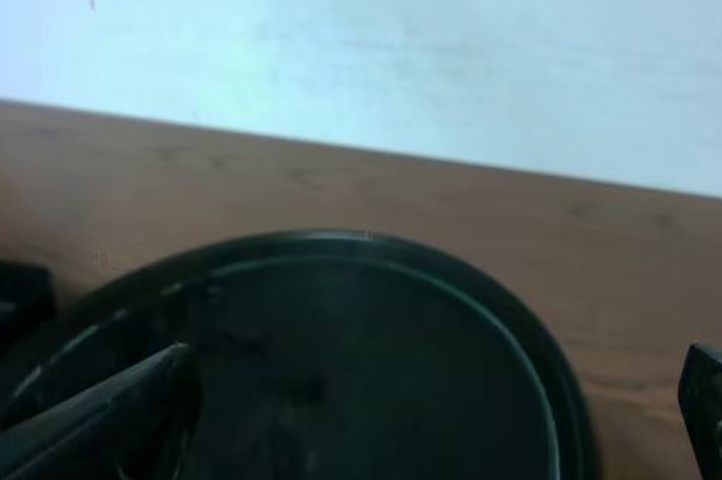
Quick check: fingertips to the round black tray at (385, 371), along the approach axis, how far? Measure in mm.
Around 173 mm
The round black tray sits on which side of the fingers, left or right?
Left
